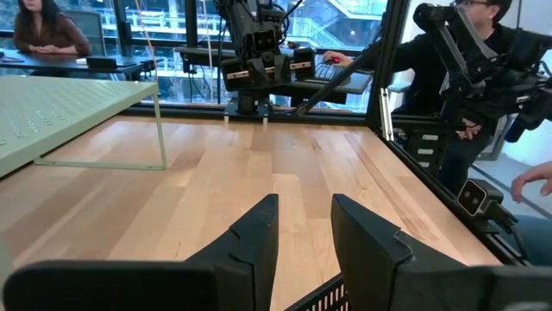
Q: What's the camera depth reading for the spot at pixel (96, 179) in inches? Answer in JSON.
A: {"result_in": 18.2}
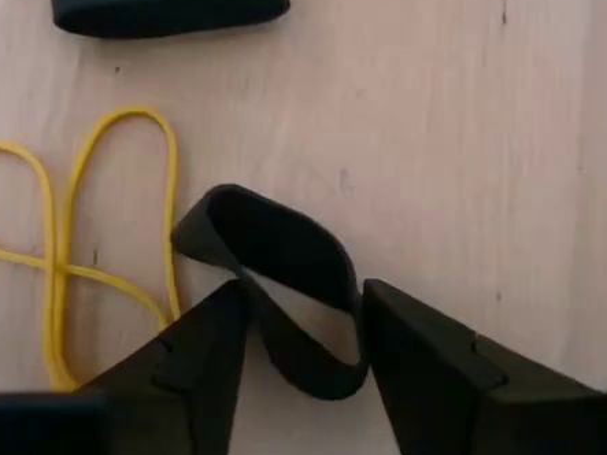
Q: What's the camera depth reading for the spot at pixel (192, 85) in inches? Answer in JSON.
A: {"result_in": 4.3}
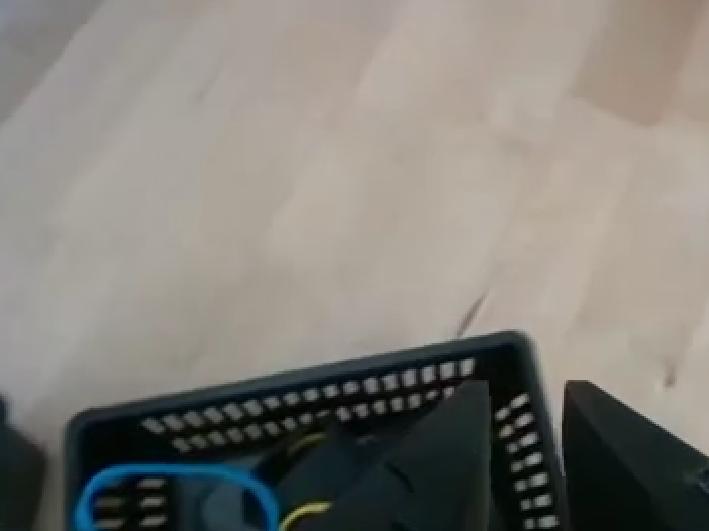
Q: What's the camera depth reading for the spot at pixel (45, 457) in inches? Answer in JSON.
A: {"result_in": 10.9}
